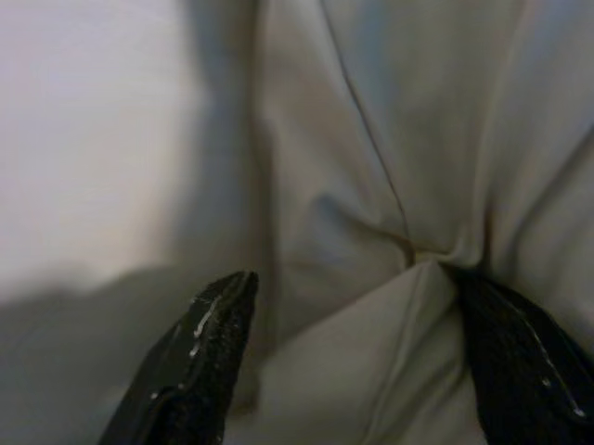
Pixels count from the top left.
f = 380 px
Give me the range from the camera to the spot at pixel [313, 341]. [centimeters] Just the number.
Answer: 10.8
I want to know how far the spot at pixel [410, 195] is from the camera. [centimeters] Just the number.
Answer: 9.3
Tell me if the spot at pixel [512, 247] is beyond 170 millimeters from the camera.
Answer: nope
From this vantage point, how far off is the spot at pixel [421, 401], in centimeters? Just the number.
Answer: 9.4
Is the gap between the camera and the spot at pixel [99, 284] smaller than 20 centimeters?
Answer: yep
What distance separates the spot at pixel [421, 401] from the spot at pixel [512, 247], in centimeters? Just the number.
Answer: 4.4
